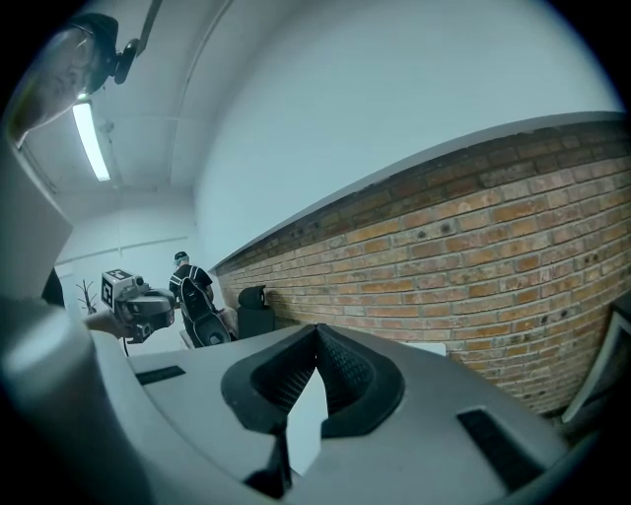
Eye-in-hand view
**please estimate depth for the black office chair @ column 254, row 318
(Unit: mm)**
around 1020 mm

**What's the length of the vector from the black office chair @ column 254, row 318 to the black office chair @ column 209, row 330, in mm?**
around 882 mm

